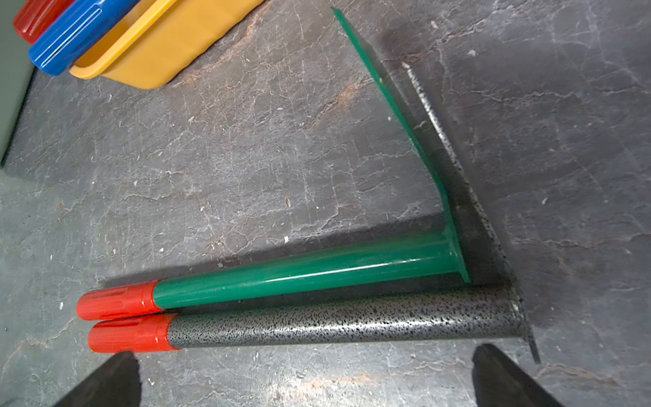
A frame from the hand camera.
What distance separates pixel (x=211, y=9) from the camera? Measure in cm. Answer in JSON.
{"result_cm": 24.1}
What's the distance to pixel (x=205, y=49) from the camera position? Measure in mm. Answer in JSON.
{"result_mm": 281}
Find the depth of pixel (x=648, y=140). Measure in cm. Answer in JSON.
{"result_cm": 16.3}
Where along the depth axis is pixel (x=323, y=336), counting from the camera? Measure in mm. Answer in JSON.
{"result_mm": 192}
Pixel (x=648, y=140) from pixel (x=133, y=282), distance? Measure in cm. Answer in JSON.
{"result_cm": 37.2}
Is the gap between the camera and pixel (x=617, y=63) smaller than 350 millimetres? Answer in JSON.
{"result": true}
